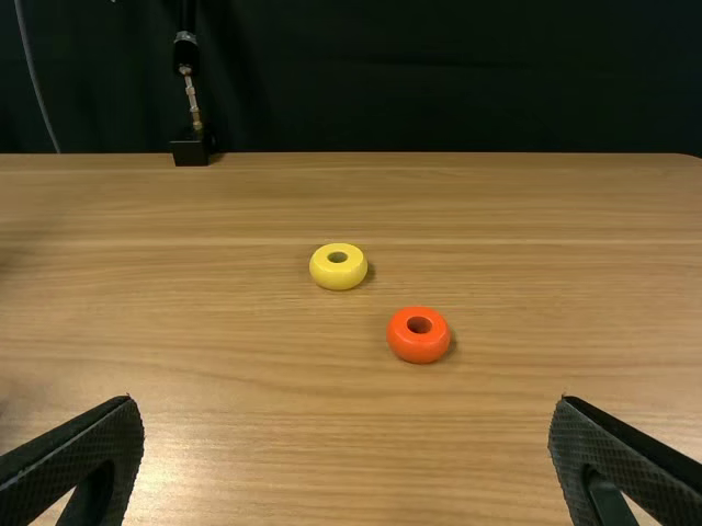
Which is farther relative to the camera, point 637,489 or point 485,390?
point 485,390

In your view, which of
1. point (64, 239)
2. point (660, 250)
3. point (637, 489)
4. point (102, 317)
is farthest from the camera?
point (64, 239)

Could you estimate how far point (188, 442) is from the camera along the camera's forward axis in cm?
24.7

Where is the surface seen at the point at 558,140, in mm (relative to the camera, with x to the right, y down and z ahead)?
(346, -201, 681)

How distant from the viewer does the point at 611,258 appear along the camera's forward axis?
1.276ft

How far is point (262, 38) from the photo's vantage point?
0.638 metres

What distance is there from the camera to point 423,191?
50.4 centimetres

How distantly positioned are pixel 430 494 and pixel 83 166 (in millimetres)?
599

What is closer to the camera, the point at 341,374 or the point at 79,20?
the point at 341,374

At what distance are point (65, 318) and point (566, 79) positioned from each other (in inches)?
27.81

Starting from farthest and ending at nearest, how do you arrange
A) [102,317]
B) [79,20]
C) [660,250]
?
[79,20] → [660,250] → [102,317]

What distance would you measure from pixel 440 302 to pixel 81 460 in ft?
0.968

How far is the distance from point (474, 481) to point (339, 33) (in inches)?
24.16

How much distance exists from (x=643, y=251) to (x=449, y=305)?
21.1 centimetres

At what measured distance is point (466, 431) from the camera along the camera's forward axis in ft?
0.821

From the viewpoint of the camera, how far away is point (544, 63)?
622 mm

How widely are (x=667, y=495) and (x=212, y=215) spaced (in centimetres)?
45.4

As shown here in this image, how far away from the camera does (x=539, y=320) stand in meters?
0.324

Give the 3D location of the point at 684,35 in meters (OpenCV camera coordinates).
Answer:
(0.476, -0.321, 0.590)

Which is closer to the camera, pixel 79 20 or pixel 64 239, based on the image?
pixel 64 239

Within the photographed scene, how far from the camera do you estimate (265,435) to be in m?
0.250

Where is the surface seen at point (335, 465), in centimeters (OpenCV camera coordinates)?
(-0.5, 11.1, 23.4)

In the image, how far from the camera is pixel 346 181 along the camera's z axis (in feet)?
1.727
